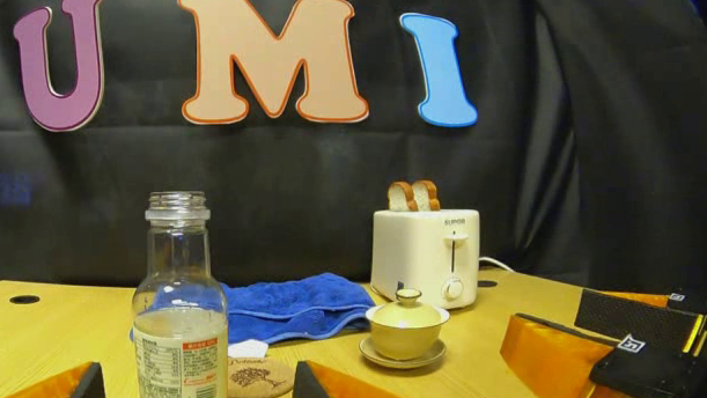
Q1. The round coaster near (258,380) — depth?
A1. 29.3cm

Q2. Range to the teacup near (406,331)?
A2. 32.7cm

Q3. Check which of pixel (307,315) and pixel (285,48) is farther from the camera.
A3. Pixel (285,48)

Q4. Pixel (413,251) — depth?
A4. 50.8cm

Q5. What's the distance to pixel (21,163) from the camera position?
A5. 48.3cm

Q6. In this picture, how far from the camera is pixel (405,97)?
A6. 72.5cm

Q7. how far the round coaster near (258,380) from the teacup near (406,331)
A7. 14.4cm

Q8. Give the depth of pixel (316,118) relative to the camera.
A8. 67.7cm

